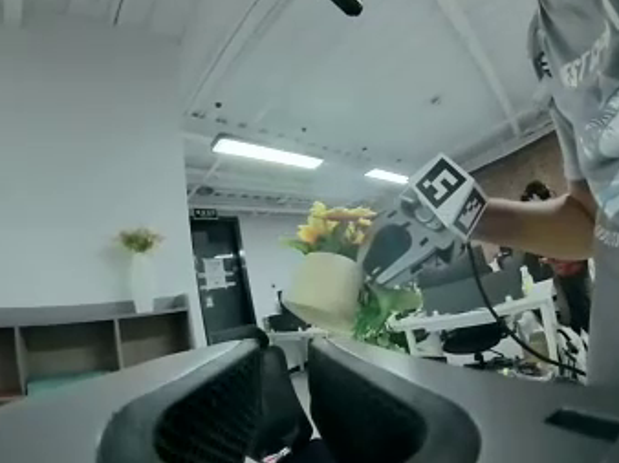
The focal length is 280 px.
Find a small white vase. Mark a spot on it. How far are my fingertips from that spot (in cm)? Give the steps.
Where the fingertips would meet: at (311, 333), depth ≈ 11.0 cm
Small white vase: at (325, 284), depth ≈ 33.1 cm
Forward = object depth - fingertip depth = 33.1 - 11.0 = 22.1 cm
Right of the fingertips ≈ 3.2 cm
Down from the fingertips ≈ 4.2 cm
Distance = √(forward² + right² + down²) = √(22.1² + 3.2² + 4.2²) = 22.7 cm
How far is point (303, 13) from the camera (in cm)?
122.9
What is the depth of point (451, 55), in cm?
159.9
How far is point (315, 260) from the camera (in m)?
0.357
